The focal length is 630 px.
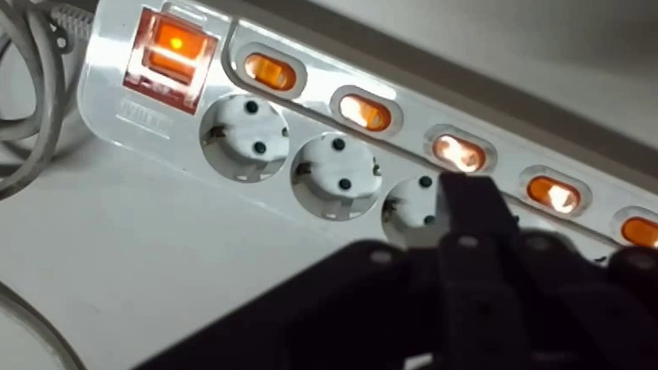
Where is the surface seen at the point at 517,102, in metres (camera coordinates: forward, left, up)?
(0.278, -0.085, 0.037)

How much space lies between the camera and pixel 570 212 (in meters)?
0.25

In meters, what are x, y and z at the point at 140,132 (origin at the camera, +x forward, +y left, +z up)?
(0.270, 0.080, 0.023)

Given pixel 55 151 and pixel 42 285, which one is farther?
pixel 42 285

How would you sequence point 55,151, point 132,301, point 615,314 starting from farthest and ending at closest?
point 132,301 > point 55,151 > point 615,314

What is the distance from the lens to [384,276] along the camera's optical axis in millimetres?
116

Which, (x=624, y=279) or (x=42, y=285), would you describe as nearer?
(x=624, y=279)

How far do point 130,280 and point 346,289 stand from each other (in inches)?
10.55

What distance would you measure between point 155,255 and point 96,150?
2.51 inches

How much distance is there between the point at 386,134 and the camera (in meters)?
0.25

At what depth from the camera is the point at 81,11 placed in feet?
0.92

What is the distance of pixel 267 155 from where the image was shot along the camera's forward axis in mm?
281

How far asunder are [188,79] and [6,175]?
0.468ft

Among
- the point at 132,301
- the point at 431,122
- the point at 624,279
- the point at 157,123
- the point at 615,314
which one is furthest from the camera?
the point at 132,301

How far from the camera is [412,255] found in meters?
0.13

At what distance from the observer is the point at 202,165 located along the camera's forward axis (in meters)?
0.27

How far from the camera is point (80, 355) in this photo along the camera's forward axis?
1.244 ft

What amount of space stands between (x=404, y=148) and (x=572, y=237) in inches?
3.03

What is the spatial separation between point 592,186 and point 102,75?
0.20m

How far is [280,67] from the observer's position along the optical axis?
25.0 centimetres

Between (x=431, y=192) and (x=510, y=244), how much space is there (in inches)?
5.52

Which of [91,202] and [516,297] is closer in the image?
[516,297]

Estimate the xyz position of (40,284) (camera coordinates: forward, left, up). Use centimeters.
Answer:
(36.4, 16.2, -5.5)
